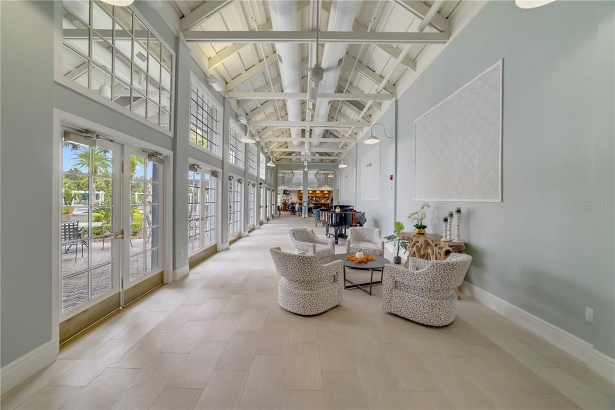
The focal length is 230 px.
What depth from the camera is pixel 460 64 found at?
3568 mm

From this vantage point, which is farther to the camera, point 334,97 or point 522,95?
point 334,97

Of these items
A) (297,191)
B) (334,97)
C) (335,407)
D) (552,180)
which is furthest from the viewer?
(297,191)

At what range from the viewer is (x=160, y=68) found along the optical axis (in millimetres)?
3496

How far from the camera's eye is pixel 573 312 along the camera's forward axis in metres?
2.13

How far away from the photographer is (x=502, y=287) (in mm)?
2889

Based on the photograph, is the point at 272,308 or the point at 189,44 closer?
the point at 272,308

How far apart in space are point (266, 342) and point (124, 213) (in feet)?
7.70

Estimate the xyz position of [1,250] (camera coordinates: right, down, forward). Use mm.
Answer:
(-2106, 312, 1604)

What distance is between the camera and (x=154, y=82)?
3389 millimetres

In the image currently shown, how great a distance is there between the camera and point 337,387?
174 centimetres

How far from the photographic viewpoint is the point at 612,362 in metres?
1.84

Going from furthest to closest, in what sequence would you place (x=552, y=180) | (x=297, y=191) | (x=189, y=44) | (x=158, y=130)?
(x=297, y=191) → (x=189, y=44) → (x=158, y=130) → (x=552, y=180)

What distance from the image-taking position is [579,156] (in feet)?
6.80

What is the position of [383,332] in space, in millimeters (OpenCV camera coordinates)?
(809, 1360, 2482)

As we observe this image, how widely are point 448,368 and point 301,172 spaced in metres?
19.1

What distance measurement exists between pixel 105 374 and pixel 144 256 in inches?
71.1

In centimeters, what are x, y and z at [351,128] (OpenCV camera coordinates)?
(190, -332, 1019)

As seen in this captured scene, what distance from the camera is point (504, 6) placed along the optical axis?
2.81 m

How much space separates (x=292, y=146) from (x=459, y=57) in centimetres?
1158

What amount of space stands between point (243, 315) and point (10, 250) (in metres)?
2.04

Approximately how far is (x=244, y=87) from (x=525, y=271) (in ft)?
24.2

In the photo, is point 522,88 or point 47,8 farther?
point 522,88
